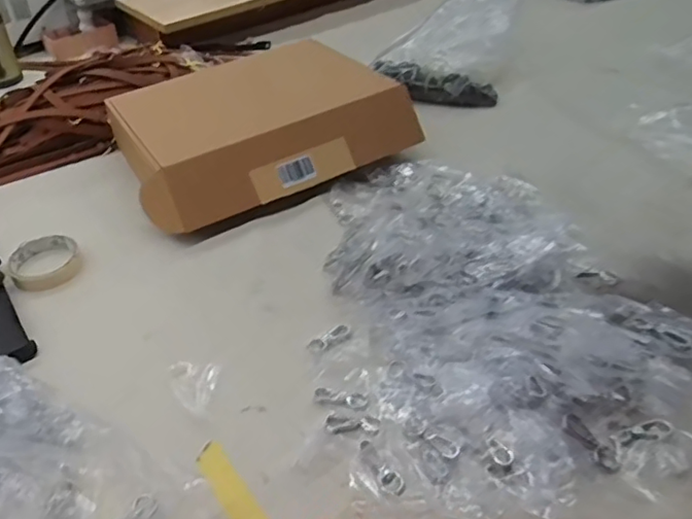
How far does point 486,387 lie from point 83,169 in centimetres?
66.7

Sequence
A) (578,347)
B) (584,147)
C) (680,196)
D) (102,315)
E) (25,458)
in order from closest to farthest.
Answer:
(25,458) → (578,347) → (102,315) → (680,196) → (584,147)

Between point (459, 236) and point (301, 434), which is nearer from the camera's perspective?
point (301, 434)

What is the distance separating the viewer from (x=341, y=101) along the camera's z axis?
887 mm

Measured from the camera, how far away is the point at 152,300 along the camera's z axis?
0.621 meters

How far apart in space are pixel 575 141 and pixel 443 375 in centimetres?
59.1

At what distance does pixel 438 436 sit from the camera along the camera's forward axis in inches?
19.57

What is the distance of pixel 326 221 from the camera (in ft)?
2.444

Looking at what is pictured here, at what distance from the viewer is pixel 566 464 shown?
483 millimetres

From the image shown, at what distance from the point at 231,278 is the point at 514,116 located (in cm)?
59.7

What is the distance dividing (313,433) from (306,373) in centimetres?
6.5

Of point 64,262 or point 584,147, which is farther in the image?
point 584,147

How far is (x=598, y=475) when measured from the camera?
0.483 meters

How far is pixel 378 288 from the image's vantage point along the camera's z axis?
0.642m

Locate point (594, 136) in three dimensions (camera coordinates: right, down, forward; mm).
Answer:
(357, -184, 963)

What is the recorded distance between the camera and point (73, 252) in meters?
0.679

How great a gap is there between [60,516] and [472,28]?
102.5 cm

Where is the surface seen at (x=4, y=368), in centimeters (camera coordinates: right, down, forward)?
(-31.1, 10.0, 50.1)

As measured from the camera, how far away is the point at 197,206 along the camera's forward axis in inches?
27.85

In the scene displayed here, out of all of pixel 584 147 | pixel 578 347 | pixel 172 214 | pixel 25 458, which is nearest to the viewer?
pixel 25 458

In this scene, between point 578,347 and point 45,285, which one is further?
point 45,285

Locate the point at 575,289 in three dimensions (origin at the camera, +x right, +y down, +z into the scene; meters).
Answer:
(0.221, 0.030, 0.648)

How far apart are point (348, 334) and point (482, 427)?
0.486 feet
